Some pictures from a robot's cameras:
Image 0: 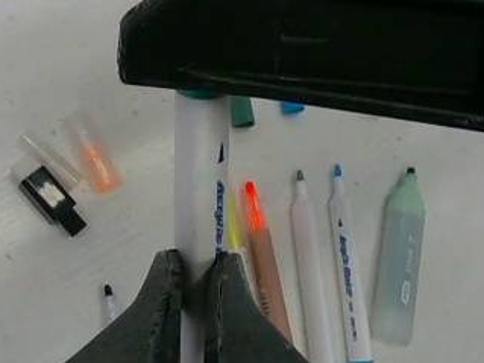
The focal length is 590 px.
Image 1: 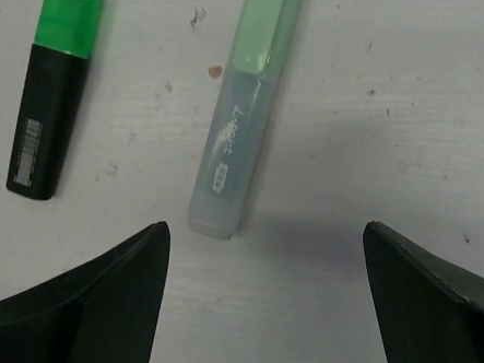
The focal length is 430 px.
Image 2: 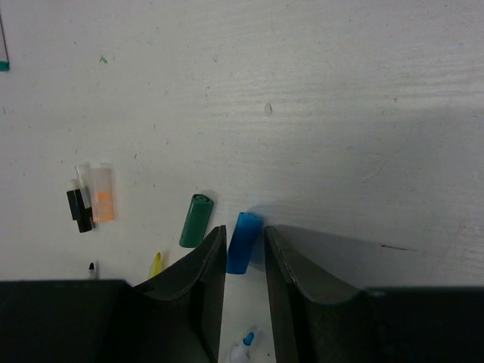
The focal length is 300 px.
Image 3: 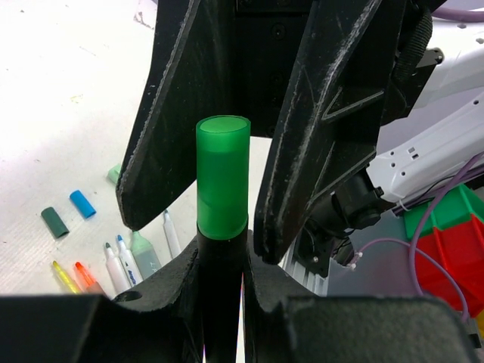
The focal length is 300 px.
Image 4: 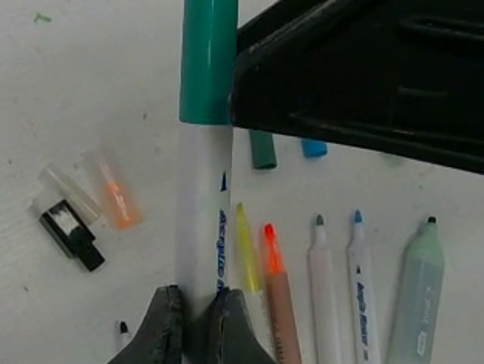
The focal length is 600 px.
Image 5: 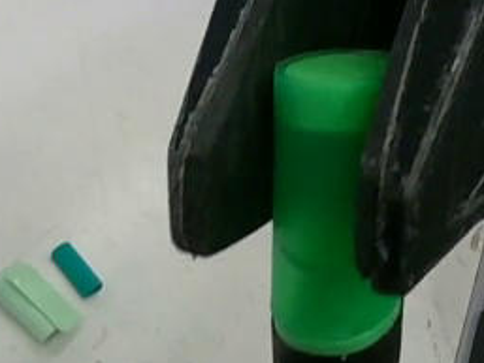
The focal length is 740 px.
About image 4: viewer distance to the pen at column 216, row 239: 0.14 m
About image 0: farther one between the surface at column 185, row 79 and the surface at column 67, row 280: the surface at column 67, row 280
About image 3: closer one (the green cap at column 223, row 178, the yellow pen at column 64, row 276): the green cap
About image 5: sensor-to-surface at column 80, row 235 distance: 0.43 m
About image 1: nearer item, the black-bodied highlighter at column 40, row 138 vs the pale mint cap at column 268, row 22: the pale mint cap
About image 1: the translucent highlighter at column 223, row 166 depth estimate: 0.19 m
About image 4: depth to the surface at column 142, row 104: 0.31 m
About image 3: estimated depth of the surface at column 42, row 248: 0.27 m
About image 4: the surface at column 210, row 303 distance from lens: 0.13 m
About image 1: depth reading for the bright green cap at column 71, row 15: 0.20 m
